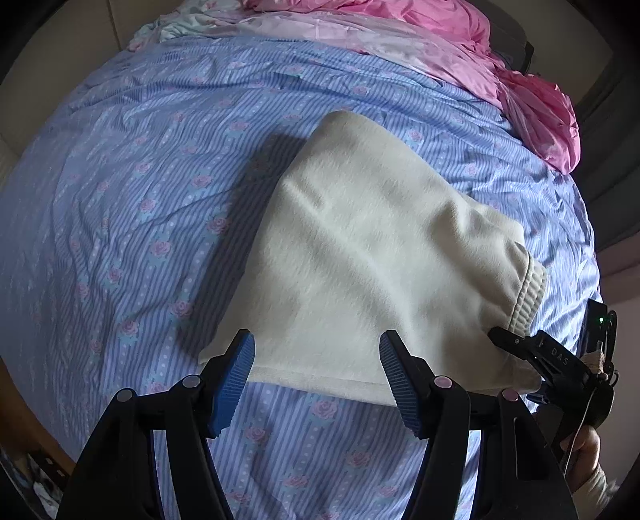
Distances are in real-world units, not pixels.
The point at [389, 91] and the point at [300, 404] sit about 16.1 inches from each other.
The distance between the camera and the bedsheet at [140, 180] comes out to 9.0 inches.
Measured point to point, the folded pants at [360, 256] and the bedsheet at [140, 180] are 10.6 inches apart.
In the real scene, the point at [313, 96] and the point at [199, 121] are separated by 6.2 inches, point to point.
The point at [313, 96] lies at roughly 11.0 inches from the camera.
